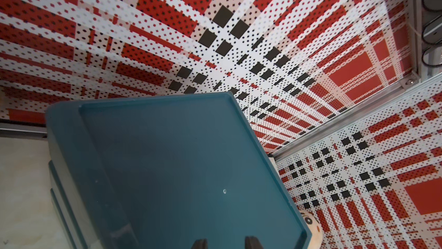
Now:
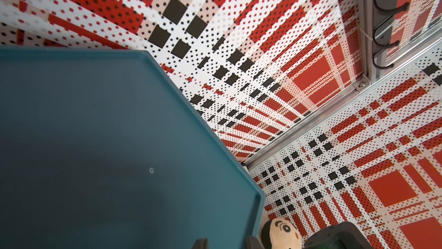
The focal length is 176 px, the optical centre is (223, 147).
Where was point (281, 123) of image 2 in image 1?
[313, 118]
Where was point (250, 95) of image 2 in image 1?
[284, 89]
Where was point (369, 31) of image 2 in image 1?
[418, 27]
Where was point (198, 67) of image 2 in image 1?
[237, 63]
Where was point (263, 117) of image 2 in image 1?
[294, 111]
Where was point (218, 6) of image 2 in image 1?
[260, 10]
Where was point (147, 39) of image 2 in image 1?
[198, 40]
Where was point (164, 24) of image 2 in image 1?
[213, 28]
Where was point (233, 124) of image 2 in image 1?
[264, 116]
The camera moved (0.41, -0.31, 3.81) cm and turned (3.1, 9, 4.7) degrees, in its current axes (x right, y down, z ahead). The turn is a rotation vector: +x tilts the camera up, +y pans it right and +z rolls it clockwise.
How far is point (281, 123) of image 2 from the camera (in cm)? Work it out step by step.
Match in image 1: (313, 118)
Lens distortion: small
With the camera's turn undone = (313, 118) rotated by (-3.1, -9, -4.7) degrees = (278, 124)
Parallax in x = 278 - 281 = -3 px, too small to triangulate
Depth by eye ~ 54.4 cm
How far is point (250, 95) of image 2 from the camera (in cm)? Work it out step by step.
Match in image 1: (284, 89)
Lens distortion: small
With the camera's turn undone = (284, 89) rotated by (-3.1, -9, -4.7) degrees = (249, 98)
Parallax in y = 98 - 95 = 3 px, too small to triangulate
Depth by eye ~ 37.8 cm
